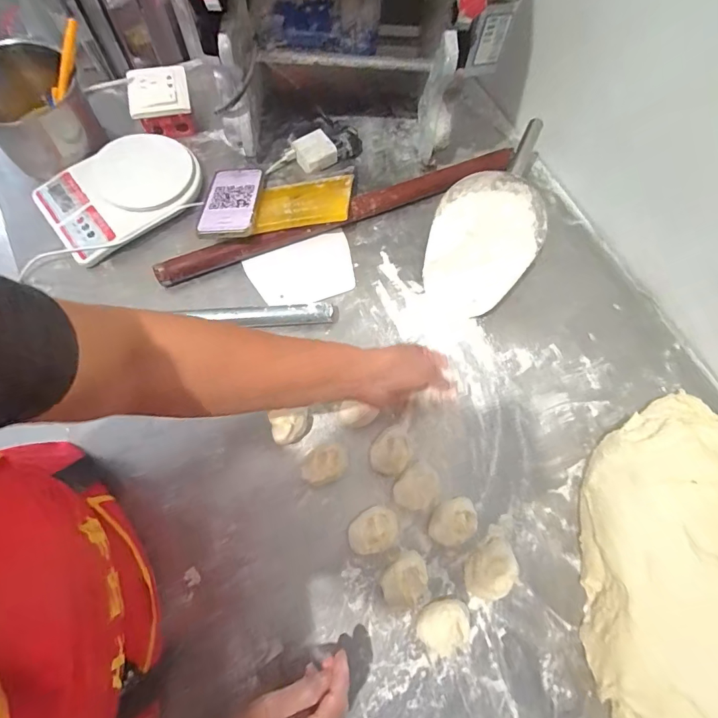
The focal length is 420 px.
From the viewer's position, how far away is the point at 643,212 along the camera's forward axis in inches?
27.16

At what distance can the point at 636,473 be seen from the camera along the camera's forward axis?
46.0 cm

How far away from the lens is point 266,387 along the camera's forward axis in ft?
1.165

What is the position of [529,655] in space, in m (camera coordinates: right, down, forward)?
(0.187, 0.325, 0.458)

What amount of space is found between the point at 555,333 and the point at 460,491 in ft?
0.837

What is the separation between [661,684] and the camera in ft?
1.293

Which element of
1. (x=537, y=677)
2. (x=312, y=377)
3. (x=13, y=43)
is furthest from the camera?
(x=13, y=43)

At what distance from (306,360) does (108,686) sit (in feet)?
0.892

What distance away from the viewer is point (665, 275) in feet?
2.254

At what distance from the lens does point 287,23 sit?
57.3 centimetres

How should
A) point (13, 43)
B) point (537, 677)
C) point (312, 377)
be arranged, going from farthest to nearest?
point (13, 43), point (537, 677), point (312, 377)

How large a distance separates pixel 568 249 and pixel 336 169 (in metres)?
0.372

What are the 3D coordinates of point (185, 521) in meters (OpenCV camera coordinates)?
(-0.201, 0.188, 0.481)

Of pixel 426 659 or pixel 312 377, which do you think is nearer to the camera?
pixel 312 377

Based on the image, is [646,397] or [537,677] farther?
[646,397]

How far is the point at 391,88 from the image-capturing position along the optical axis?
0.701 m

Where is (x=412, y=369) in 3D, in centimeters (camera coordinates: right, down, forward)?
(5.3, 1.1, 41.5)

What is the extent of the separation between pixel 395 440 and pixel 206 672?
0.310 meters

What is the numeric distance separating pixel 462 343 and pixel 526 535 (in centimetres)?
24.9

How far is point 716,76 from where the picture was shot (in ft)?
1.944

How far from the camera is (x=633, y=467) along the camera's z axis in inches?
18.28

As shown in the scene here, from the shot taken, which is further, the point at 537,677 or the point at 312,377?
the point at 537,677

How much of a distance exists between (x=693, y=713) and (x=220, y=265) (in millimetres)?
710
